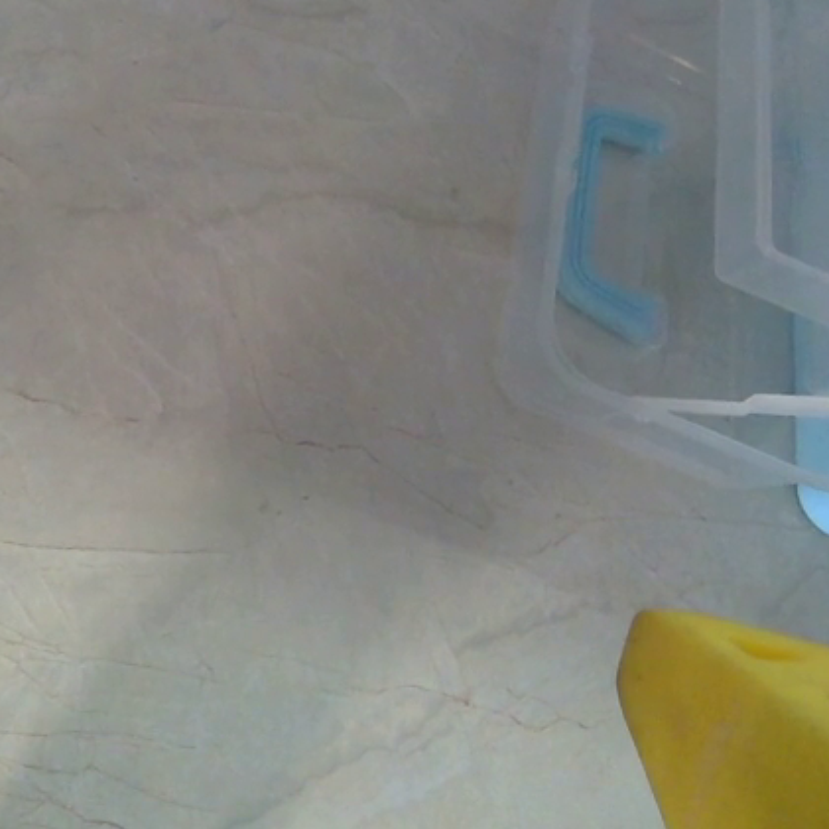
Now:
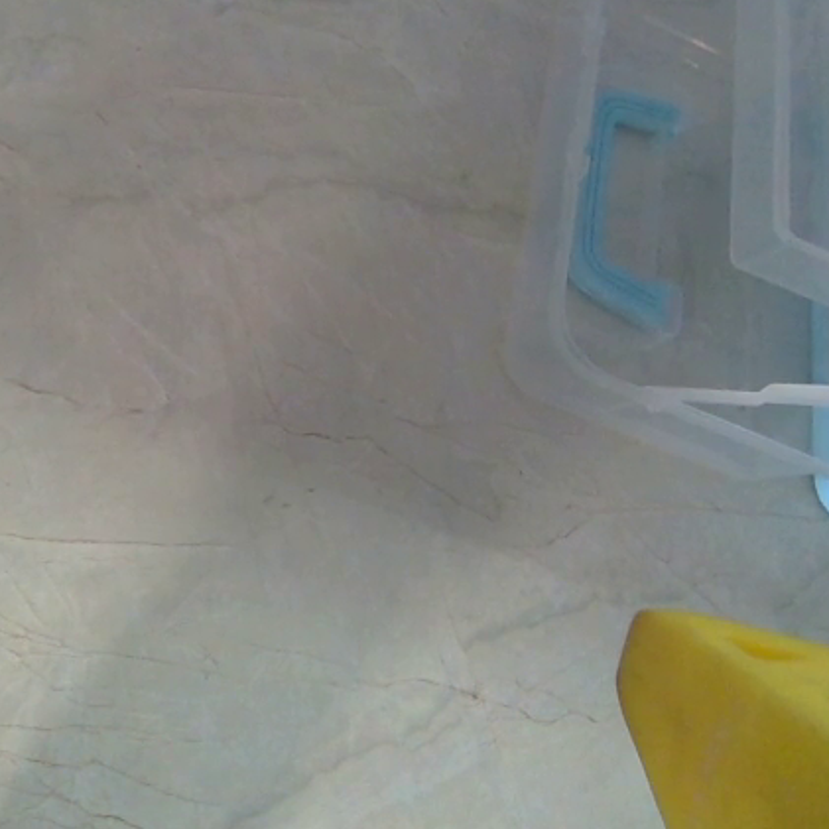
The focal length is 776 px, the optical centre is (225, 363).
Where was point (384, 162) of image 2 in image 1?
[377, 176]
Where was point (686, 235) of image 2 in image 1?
[671, 249]
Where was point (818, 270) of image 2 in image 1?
[798, 284]
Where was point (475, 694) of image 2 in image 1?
[467, 700]
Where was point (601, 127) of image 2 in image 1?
[588, 142]
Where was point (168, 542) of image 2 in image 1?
[163, 549]
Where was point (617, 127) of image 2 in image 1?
[603, 142]
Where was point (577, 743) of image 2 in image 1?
[567, 749]
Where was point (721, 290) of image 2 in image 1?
[706, 303]
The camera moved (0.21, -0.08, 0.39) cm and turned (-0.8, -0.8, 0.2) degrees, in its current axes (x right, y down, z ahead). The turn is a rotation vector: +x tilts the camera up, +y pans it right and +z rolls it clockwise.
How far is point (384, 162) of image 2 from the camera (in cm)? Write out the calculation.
Match in image 1: (377, 176)
Lens distortion: small
With the camera's turn undone = (377, 176) rotated by (0.8, 0.8, -0.2) degrees = (388, 163)
Parallax in x = 388 - 384 = 4 px, too small to triangulate
Depth: about 35.7 cm
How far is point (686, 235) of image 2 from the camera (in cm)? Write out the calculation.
Match in image 1: (671, 249)
Lens distortion: small
With the camera's turn undone = (671, 249) rotated by (0.8, 0.8, -0.2) degrees = (686, 235)
Parallax in x = 686 - 686 = 0 px, too small to triangulate
Depth: about 38.7 cm
